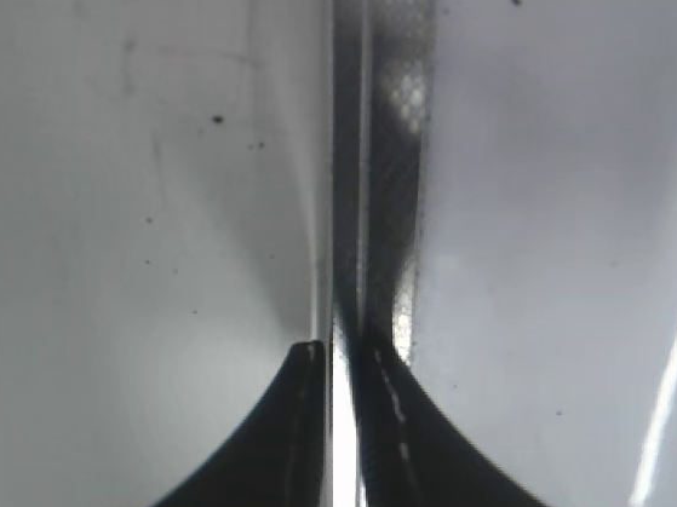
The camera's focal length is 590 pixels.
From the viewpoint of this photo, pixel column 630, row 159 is 108 millimetres away.
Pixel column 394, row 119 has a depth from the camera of 102 millimetres.
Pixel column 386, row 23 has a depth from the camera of 95 millimetres.
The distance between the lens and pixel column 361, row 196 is 108 millimetres.
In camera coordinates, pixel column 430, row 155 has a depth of 105 millimetres.
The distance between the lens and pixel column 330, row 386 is 126 millimetres.
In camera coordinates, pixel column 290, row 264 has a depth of 112 millimetres.
